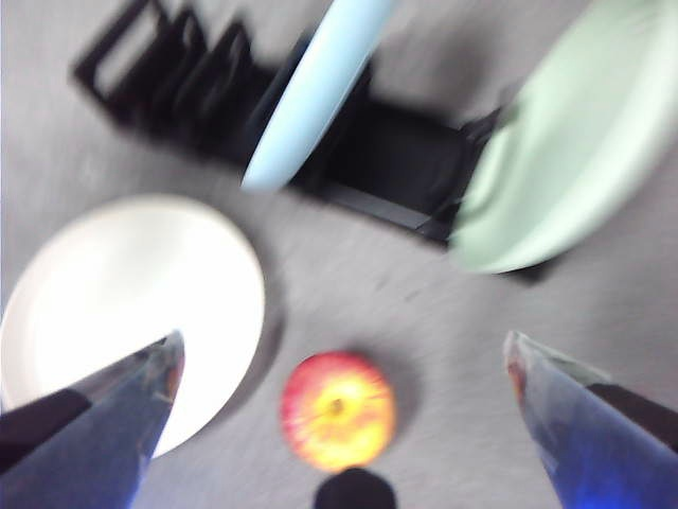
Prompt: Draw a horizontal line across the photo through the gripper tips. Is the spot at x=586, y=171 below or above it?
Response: above

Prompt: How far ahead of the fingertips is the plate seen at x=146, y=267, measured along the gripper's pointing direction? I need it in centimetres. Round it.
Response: 24

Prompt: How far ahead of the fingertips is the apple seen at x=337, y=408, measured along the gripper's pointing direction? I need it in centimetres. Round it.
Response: 11

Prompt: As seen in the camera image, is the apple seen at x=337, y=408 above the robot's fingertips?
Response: nope

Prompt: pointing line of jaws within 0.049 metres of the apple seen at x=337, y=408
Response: nope

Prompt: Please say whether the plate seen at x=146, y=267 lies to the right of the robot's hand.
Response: nope

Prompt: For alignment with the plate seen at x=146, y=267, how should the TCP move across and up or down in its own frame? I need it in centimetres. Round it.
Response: left: 16, then down: 8

